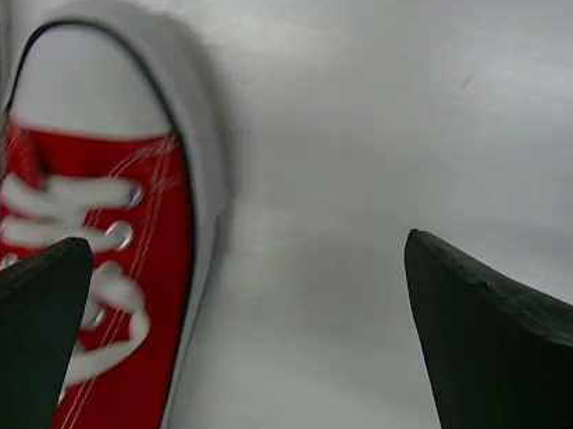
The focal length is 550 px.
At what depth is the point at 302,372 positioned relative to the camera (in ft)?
0.837

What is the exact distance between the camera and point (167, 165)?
0.206 metres

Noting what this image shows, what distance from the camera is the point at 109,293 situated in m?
0.200

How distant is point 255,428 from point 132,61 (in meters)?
0.177

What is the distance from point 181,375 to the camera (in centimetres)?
26.2

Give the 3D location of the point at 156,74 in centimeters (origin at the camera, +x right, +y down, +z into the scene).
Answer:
(-4.8, -5.2, 19.8)

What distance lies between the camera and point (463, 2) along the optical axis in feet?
0.681

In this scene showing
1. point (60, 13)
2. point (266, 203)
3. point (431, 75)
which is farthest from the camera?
point (266, 203)

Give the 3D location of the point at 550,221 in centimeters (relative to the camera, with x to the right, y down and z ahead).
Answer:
(10.5, 0.3, 22.2)

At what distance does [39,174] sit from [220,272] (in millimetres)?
89

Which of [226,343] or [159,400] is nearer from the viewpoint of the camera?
[159,400]

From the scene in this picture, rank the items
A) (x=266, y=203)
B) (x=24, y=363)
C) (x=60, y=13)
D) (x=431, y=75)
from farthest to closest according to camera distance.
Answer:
(x=266, y=203)
(x=431, y=75)
(x=60, y=13)
(x=24, y=363)

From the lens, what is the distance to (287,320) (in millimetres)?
250

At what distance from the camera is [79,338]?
0.203 metres

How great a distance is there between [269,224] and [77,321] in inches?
4.50

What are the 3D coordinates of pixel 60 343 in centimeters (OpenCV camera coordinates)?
(-5.2, 3.0, 12.7)

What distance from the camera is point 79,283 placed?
0.139 meters

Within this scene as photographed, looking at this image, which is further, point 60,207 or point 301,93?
point 301,93

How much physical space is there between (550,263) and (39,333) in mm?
193

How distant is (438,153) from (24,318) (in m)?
0.167

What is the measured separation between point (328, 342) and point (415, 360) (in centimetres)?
3.8

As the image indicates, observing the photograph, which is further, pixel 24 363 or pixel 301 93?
pixel 301 93

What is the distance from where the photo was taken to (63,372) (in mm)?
130
